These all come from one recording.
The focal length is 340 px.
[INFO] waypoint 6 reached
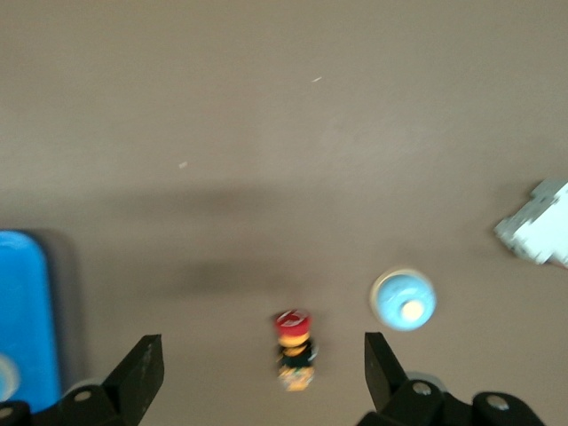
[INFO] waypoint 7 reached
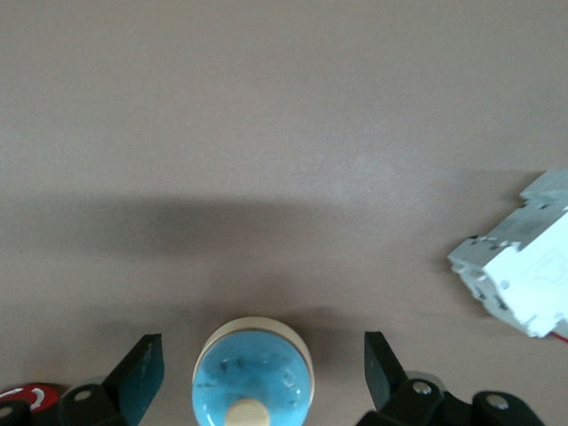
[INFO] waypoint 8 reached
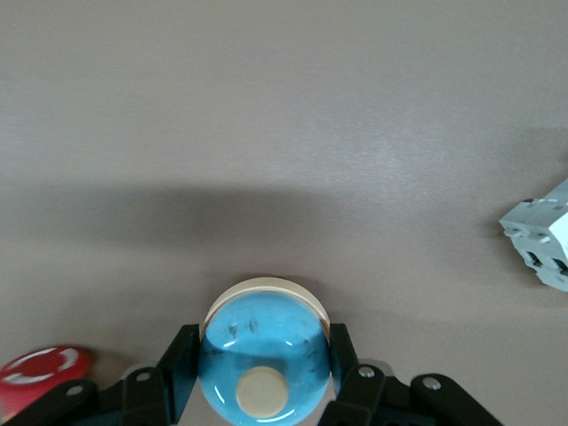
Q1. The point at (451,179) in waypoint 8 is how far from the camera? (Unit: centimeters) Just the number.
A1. 17

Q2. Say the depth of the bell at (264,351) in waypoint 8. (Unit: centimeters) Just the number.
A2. 13

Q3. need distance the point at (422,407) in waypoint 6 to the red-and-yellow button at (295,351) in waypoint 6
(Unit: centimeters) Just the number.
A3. 29

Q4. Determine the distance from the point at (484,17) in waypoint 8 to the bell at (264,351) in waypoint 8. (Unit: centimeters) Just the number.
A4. 19

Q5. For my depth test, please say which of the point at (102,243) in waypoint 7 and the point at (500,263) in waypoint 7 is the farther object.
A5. point at (102,243) in waypoint 7

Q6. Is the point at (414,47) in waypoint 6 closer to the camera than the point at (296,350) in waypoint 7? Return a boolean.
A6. False

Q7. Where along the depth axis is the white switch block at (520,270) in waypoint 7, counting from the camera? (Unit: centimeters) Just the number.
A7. 15

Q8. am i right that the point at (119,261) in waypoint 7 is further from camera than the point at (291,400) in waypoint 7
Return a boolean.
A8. True

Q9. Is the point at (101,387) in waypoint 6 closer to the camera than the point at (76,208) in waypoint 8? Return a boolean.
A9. True

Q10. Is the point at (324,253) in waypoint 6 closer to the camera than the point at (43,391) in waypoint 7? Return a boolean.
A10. False

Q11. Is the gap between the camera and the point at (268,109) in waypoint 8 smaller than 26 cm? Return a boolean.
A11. True

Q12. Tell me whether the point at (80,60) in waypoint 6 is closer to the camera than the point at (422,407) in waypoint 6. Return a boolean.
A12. False

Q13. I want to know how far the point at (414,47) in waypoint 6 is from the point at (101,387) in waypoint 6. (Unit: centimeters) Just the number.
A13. 38

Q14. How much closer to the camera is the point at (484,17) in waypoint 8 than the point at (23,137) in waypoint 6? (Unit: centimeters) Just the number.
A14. 20

